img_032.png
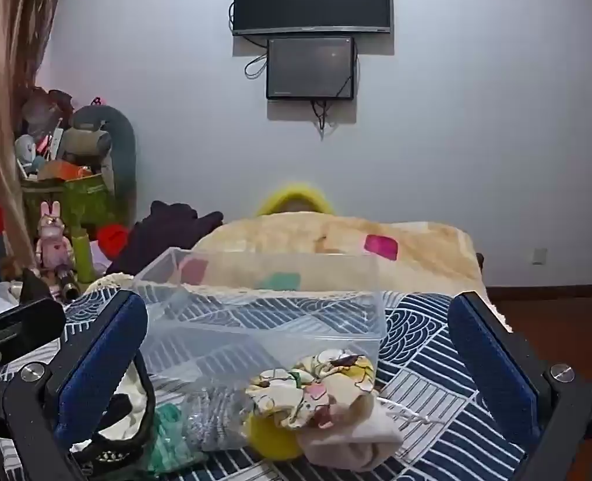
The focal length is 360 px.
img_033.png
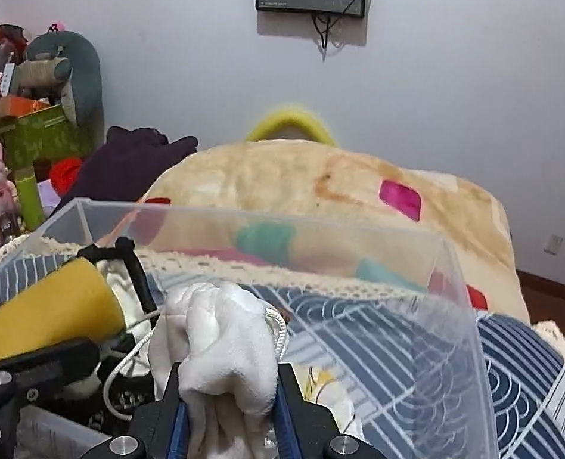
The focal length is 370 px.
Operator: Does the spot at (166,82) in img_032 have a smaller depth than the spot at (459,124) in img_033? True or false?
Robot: False
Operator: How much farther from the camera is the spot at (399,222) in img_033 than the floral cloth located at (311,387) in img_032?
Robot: 0.40 meters
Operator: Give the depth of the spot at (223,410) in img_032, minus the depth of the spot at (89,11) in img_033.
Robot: -1.10 meters
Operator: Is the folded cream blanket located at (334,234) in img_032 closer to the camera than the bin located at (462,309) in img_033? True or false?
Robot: False
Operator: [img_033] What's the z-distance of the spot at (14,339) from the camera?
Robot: Around 0.11 meters
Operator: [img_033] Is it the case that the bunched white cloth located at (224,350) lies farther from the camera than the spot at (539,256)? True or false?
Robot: False
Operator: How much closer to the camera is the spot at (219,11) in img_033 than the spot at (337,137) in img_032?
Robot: 0.30 meters
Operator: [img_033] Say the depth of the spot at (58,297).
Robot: Around 0.13 meters
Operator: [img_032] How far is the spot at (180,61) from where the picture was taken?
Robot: Around 1.60 meters
